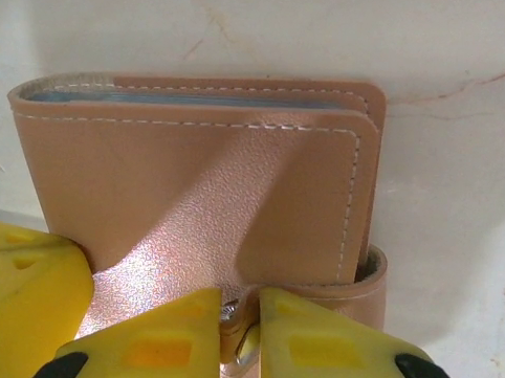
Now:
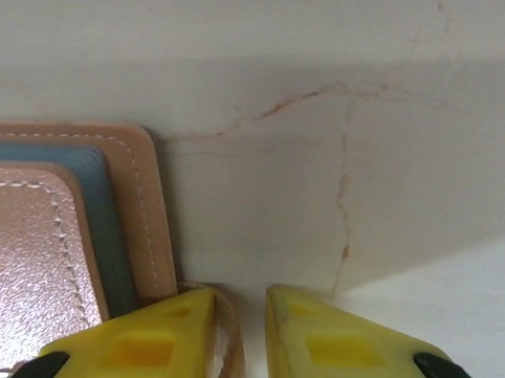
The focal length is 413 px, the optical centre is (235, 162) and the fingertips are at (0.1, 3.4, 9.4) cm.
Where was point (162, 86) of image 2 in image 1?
[397, 48]
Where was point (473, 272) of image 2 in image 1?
out of view
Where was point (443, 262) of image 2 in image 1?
out of view
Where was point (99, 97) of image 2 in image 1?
[328, 58]
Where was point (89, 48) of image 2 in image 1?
[331, 9]
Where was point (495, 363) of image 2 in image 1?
out of view
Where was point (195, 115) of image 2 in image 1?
[422, 78]
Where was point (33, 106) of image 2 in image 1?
[257, 64]
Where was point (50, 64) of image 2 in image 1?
[287, 23]
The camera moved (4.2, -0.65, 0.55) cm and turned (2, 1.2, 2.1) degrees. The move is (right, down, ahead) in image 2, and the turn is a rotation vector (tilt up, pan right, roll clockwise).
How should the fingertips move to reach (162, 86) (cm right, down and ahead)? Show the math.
Same point in image 1: (397, 48)
Lens distortion: small
Corrected for the turn = (397, 48) rotated by (-2, -1.2, -2.1) degrees = (382, 59)
Disparity in x = 382 − 162 = 220 px
Pixels from centre = 382 − 235 = 147 px
Depth = (focal length × move right − pixels from centre × move ahead) ÷ disparity = (413 × 4.2 − 147 × 0.55) ÷ 220 = (1734.6 − 80.85) ÷ 220 = 1653.75 ÷ 220 = 7.5 cm
Right of the camera = (x − centre x) × depth ÷ focal length = (162 − 235) × 7.5 ÷ 413 = -1.3 cm
Down from the camera = (y − centre y) × depth ÷ focal length = (86 − 162) × 7.5 ÷ 413 = -1.4 cm
Offset = (right, down, depth) − fingertips = (-1.3, -1.4, 7.5) − (0.1, 3.4, 9.4) = (-1.4, -4.8, -1.9) cm
Would closing now pinch that exact spot? no
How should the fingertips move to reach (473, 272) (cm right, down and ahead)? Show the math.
Same point in image 1: out of view, so can't triangulate
Estimated depth ≈ 8.2 cm
Right of the camera = (x − centre x) × depth ÷ focal length = (473 − 235) × 8.2 ÷ 413 = 4.7 cm
Down from the camera = (y − centre y) × depth ÷ focal length = (272 − 162) × 8.2 ÷ 413 = 2.2 cm
Offset = (right, down, depth) − fingertips = (4.7, 2.2, 8.2) − (0.1, 3.4, 9.4) = (4.6, -1.2, -1.2) cm
Would closing now pinch that exact spot? maybe
